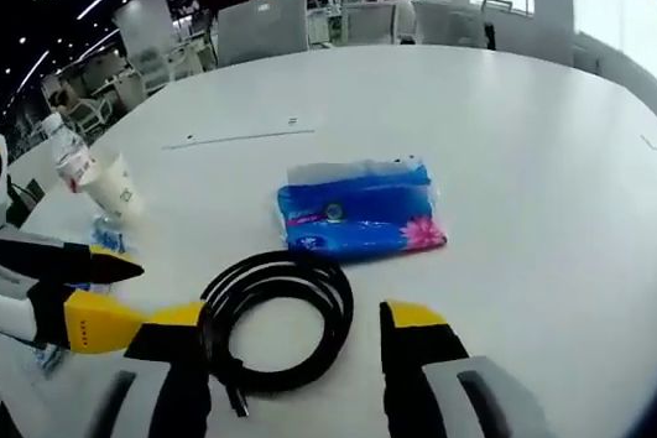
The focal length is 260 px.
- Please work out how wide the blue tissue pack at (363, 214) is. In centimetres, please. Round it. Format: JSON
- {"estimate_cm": 8}
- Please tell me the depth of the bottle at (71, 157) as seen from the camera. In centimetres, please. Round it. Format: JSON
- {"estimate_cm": 26}
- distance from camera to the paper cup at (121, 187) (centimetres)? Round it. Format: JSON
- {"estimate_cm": 29}
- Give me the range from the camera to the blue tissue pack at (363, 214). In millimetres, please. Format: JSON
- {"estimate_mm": 220}
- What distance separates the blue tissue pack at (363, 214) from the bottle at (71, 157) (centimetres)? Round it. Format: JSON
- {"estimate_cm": 37}
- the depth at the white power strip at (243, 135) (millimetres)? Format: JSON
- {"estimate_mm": 425}
